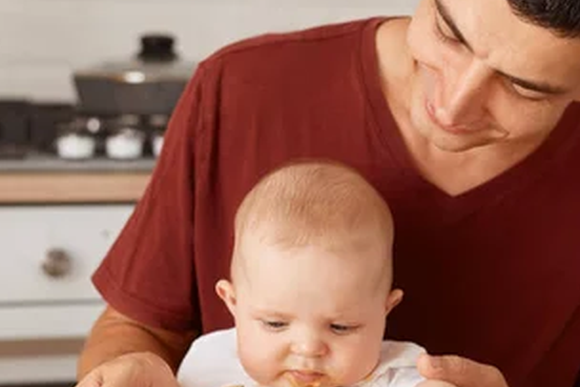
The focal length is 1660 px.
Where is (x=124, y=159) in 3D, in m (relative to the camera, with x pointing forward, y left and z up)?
(2.68, 0.26, 0.06)

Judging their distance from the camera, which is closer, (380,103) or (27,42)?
(380,103)

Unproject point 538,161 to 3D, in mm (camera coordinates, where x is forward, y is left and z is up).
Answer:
(1840, -276, 36)

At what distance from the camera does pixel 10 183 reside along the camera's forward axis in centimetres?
255

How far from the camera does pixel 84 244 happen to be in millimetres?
2607

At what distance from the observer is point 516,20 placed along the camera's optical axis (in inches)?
59.5

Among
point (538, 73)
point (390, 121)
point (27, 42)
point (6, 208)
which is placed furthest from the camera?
point (27, 42)

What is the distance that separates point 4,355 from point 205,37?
0.94 m

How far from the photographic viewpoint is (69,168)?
262 cm

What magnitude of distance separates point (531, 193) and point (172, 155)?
0.41m

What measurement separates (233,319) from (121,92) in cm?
104

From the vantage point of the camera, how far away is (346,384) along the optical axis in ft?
5.61

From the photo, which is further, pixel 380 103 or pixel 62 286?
pixel 62 286

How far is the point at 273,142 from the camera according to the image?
187 centimetres

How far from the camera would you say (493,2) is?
1515mm

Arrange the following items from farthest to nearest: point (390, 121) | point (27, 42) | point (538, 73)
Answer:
point (27, 42) > point (390, 121) > point (538, 73)

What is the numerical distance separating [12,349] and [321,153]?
36.5 inches

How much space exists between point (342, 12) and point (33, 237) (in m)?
1.03

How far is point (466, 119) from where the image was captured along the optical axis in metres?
1.60

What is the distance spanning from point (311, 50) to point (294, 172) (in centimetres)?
22

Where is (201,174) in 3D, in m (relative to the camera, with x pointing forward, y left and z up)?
(1.87, 0.10, 0.02)

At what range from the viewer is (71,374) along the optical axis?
8.67 ft

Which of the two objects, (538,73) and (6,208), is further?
(6,208)
